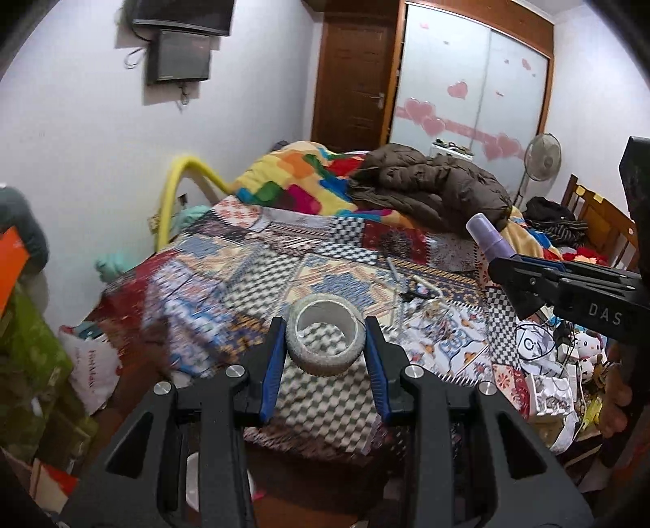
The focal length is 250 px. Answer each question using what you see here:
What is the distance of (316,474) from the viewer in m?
0.548

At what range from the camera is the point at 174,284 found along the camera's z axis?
42.6 centimetres

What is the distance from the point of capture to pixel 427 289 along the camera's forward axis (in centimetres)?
54.7

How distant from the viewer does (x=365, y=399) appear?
0.386m

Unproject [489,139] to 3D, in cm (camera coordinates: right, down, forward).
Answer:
(154.1, -115.3, 176.4)

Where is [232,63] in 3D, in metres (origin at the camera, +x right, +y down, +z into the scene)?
(-0.624, -1.340, 1.199)

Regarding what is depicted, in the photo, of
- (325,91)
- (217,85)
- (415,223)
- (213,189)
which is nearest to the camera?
(415,223)

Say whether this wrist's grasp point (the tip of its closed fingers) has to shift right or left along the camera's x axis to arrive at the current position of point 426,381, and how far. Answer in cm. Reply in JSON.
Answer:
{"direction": "right", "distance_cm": 3.4}

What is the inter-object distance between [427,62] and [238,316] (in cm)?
241.0

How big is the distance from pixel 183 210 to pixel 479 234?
1521 millimetres

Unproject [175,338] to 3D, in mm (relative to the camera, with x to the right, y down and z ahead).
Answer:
(-263, 136, 367)

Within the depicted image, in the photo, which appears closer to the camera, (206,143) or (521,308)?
(521,308)

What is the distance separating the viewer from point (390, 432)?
1.171 ft

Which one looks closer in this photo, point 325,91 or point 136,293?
point 136,293

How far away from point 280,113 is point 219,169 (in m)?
1.025

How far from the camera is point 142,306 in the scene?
1.315 feet

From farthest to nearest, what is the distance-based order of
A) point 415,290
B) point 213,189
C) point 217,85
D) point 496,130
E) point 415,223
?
point 496,130
point 213,189
point 217,85
point 415,223
point 415,290

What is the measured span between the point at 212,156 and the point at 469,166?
4.877ft

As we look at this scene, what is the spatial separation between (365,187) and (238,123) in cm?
129.0

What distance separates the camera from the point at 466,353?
409 mm

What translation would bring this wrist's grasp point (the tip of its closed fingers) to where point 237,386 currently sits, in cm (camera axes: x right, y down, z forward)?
(-2.9, 0.6, -6.0)

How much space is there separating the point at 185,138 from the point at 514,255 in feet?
5.007

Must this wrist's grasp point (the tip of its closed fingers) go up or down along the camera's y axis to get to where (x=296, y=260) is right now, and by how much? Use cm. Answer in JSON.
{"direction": "up", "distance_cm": 3.9}

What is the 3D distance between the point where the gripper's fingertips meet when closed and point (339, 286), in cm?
41.1

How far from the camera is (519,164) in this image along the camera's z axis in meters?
1.774

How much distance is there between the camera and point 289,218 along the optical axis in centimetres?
81.8

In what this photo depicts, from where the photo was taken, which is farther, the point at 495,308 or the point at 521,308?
the point at 495,308
